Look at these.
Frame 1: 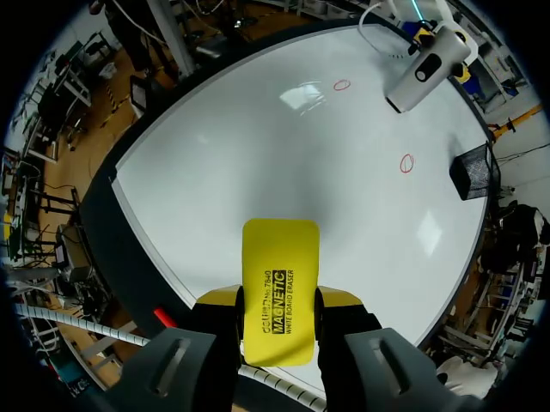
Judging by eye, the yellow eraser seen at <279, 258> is 0.10m from the camera.
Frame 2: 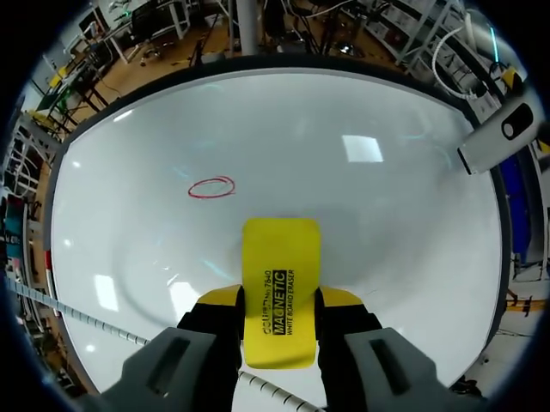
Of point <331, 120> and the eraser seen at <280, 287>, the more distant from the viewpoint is point <331, 120>.
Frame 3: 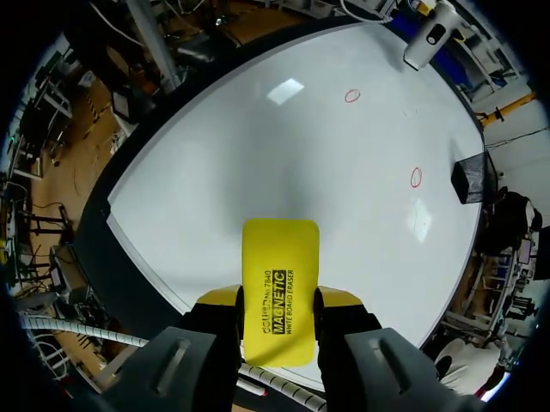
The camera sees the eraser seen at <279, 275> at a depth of 0.10m.
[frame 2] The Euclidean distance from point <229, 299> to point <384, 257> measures 0.13m.
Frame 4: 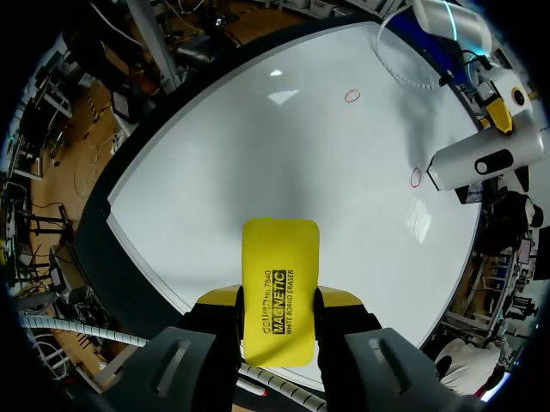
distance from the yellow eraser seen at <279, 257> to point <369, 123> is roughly 0.24m
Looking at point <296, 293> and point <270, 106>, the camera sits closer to point <296, 293>.
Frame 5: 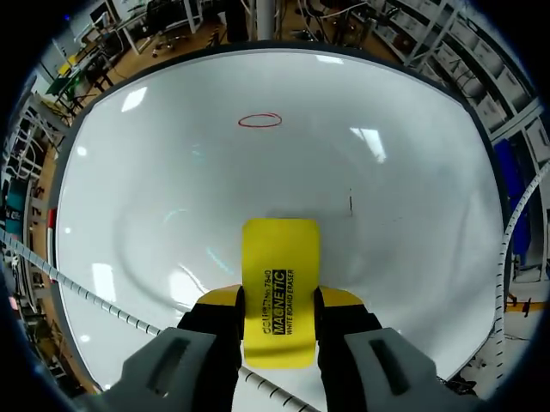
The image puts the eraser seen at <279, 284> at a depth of 0.10m.
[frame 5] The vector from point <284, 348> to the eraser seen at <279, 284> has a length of 0.04m.
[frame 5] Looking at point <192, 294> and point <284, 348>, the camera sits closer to point <284, 348>.
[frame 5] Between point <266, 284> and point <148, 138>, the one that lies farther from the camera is point <148, 138>.
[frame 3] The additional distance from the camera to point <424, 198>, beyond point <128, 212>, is 0.05m.
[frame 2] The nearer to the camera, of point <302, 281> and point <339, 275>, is point <302, 281>.
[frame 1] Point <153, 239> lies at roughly 0.19m from the camera.
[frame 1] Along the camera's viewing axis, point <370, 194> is 0.21m out.
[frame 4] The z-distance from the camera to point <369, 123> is 0.22m.
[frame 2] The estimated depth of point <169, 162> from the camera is 0.15m.
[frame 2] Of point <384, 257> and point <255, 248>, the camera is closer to point <255, 248>.
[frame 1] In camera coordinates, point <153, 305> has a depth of 0.19m.
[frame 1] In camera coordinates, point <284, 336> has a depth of 0.09m.
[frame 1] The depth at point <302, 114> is 0.22m.
